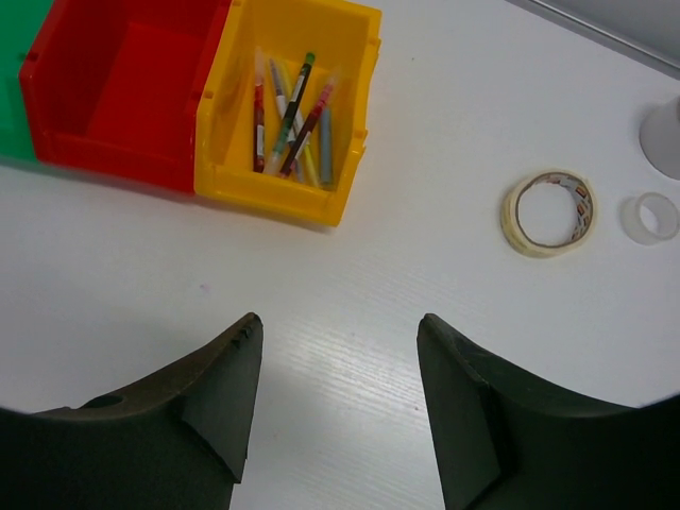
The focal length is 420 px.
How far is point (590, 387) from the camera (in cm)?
37.0
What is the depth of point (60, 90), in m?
0.310
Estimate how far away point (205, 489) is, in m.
0.087
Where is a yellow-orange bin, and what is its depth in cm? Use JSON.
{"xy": [338, 31], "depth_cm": 36.1}
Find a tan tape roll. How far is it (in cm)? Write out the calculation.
Pixel: (570, 181)
Edge pixels: (536, 176), (562, 253)
Apparent size = sqrt((562 - 536)^2 + (253 - 176)^2) = 81 px
Actual size ≈ 8.0 cm
Depth = focal length * actual size / apparent size = 420 * 8.0 / 81 = 41.5 cm
